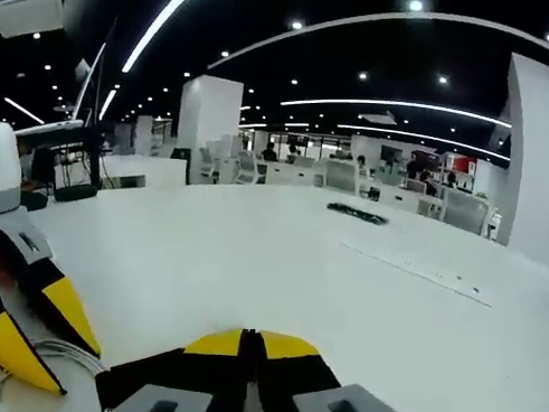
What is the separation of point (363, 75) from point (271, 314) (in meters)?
4.77

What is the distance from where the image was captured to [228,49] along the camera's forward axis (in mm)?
3497

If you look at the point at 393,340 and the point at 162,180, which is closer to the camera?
the point at 393,340

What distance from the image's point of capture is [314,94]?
5.22 meters

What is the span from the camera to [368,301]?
0.18m

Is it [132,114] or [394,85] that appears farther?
[132,114]

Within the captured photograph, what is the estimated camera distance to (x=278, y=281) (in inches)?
7.87

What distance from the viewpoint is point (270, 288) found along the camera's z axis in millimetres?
187

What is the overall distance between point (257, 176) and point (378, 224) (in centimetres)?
294.9

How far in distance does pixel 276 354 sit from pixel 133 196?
0.50 metres

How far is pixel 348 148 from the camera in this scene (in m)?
5.54

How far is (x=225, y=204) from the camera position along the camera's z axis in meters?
0.47

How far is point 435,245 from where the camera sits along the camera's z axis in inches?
14.95

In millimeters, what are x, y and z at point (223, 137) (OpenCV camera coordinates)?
(-969, -1348, 4382)

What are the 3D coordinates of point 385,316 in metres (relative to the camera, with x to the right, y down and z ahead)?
(0.091, 0.085, 0.160)

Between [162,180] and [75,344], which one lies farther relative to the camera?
[162,180]

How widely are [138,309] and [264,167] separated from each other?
3.33m

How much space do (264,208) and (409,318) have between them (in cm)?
35.4

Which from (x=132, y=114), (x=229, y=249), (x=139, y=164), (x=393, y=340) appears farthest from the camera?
(x=132, y=114)

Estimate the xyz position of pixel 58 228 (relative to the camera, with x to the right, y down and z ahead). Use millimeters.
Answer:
(-294, 23, 223)

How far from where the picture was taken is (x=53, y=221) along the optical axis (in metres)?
0.24

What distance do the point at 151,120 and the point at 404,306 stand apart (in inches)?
242.92

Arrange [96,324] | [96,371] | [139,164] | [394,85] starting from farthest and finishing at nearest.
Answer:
[394,85], [139,164], [96,324], [96,371]
